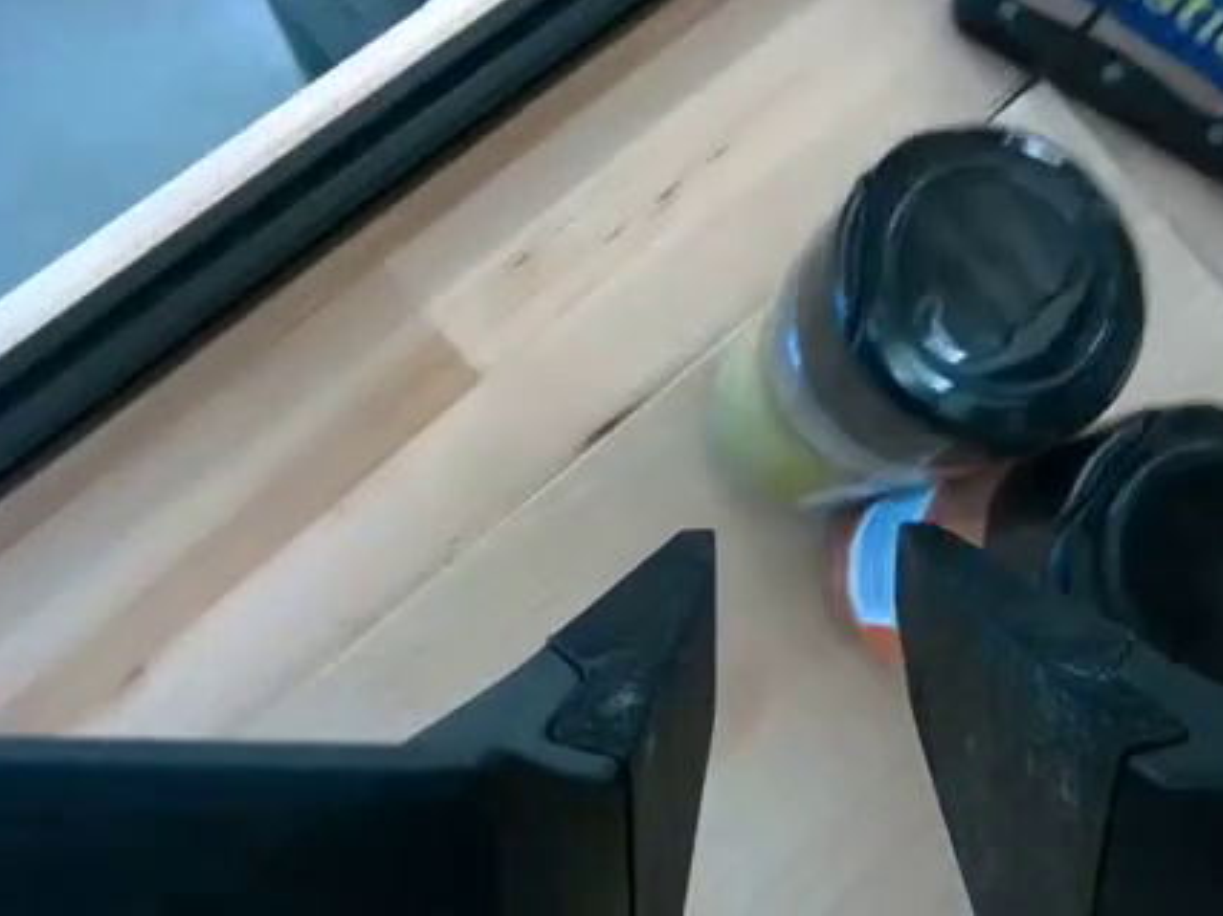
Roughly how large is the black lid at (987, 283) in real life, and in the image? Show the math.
Actual span ≈ 4.3 cm
Edges: (872, 169), (1106, 402)
Span in pixels = √((1106 − 872)² + (402 − 169)²) = 330 px
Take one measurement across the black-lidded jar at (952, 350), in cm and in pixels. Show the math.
Actual span ≈ 4.1 cm
Edges: (813, 245), (1067, 438)
Span in pixels = √((1067 − 813)² + (438 − 245)²) = 319 px
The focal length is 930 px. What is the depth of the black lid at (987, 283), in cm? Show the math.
Distance = focal length × actual span ÷ span in pixels = 930 × 4.3 ÷ 330 = 12.1 cm
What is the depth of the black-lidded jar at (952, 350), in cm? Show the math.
Distance = focal length × actual span ÷ span in pixels = 930 × 4.1 ÷ 319 = 12.0 cm
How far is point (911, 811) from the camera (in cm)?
20.9
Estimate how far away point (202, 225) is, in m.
0.232
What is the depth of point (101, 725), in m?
0.223
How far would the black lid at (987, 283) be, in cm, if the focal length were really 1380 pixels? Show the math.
Distance = focal length × actual span ÷ span in pixels = 1380 × 4.3 ÷ 330 = 18.0 cm
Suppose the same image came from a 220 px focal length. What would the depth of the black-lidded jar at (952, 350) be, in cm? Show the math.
Distance = focal length × actual span ÷ span in pixels = 220 × 4.1 ÷ 319 = 2.8 cm
